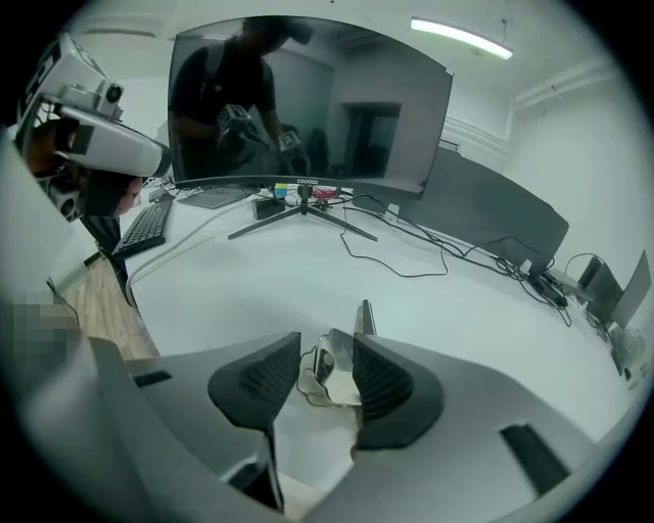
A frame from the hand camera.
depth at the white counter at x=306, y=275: 23.6 centimeters
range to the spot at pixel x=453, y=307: 20.5 centimeters
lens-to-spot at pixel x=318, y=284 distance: 22.3 centimeters
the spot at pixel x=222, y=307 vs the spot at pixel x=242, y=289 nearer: the spot at pixel x=222, y=307
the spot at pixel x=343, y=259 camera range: 28.0 centimeters
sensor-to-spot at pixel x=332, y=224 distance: 40.2 centimeters
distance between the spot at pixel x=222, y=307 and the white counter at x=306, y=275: 12.6 centimeters
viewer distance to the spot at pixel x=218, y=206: 44.5 centimeters
